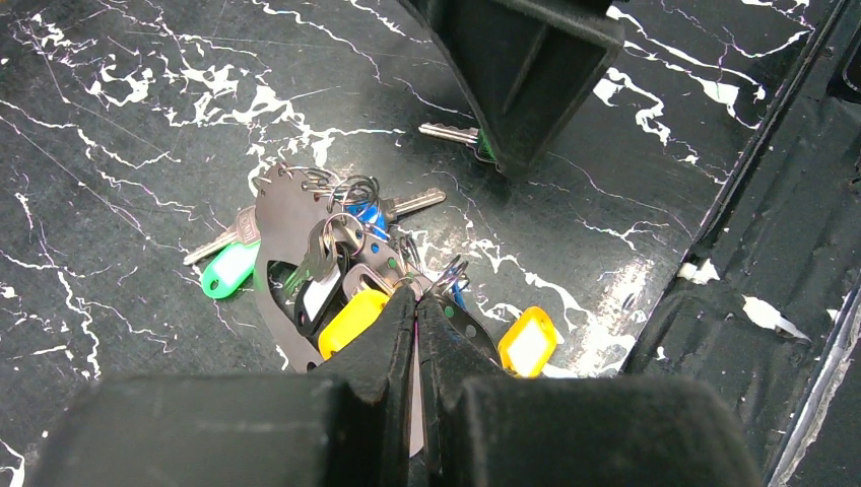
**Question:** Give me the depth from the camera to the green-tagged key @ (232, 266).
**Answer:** 222mm.

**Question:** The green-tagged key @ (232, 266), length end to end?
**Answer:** 36mm.

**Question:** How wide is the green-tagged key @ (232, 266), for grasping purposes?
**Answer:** 19mm.

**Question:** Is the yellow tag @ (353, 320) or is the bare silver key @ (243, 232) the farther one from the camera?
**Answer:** The bare silver key.

